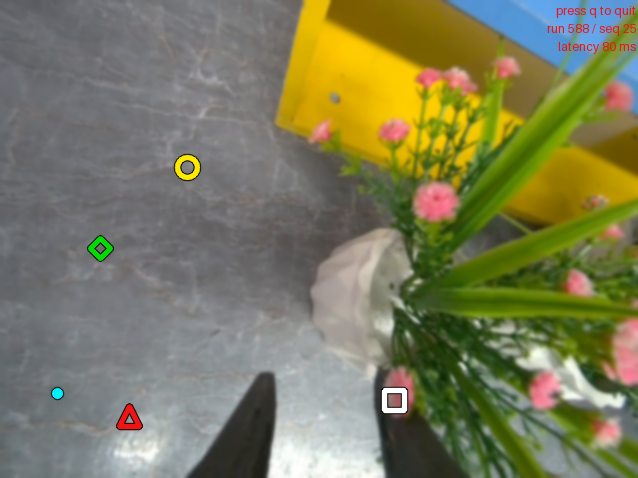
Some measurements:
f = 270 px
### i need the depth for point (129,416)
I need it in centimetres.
About 16.6 centimetres.

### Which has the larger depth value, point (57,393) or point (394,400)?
Point (57,393).

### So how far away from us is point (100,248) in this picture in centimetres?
About 17.6 centimetres.

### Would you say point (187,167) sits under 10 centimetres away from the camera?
No.

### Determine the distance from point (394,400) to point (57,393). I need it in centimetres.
About 19.6 centimetres.

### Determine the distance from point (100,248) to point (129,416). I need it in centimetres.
About 10.0 centimetres.

